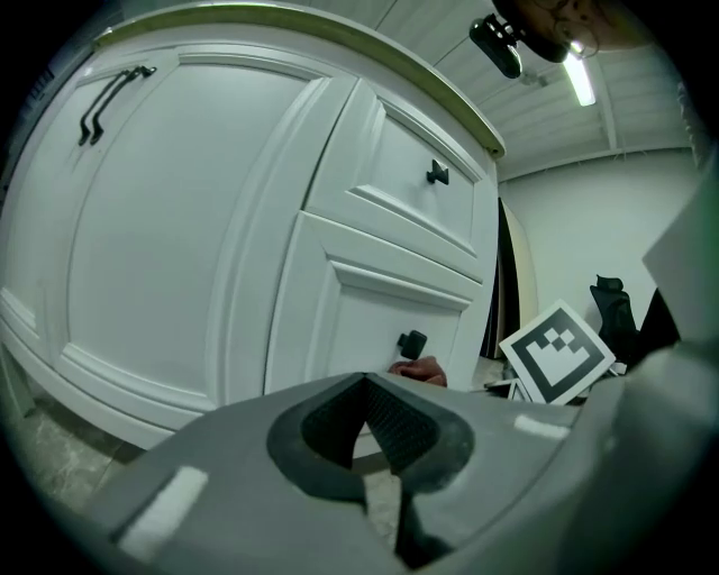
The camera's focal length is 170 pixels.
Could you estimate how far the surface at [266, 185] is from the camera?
11.5 cm
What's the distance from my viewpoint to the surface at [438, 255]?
20.0 cm
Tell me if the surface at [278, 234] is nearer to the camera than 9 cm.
No
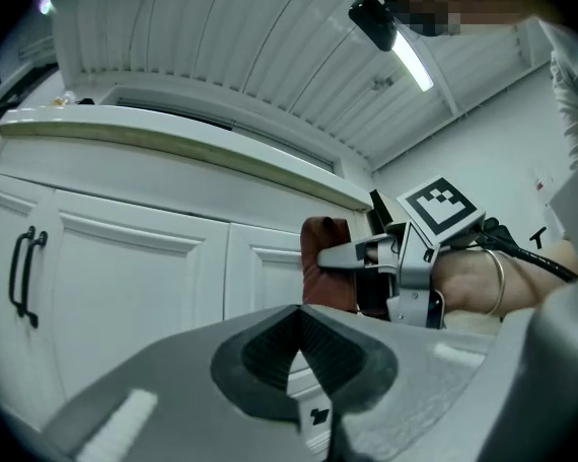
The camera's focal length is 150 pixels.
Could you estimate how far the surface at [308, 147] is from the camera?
219.8 cm
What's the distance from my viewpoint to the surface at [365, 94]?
150.1 cm
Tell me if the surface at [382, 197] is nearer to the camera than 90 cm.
No
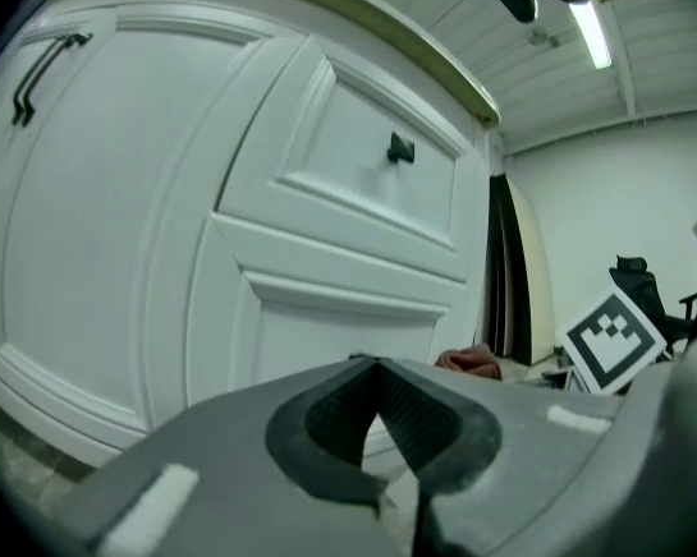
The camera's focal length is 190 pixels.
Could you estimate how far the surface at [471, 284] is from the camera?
24.8 cm
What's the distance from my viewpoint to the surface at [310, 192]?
15.0 cm
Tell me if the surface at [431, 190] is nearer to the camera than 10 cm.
No
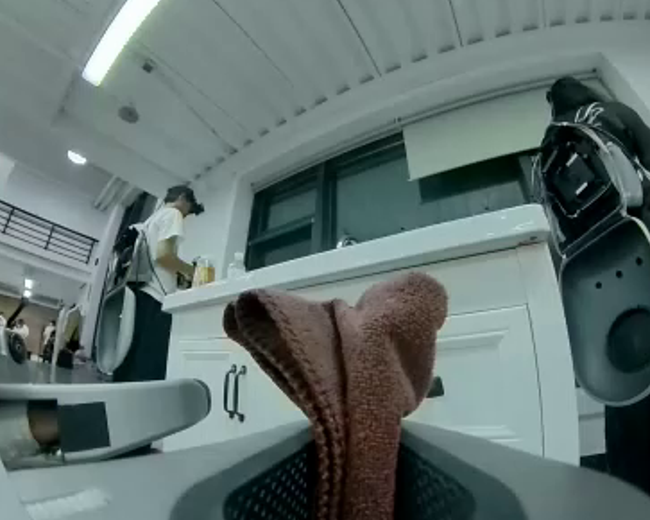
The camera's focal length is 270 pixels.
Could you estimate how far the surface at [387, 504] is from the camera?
6.4 cm
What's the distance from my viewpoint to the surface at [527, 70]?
149.1 cm
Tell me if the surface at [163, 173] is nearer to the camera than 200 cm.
No
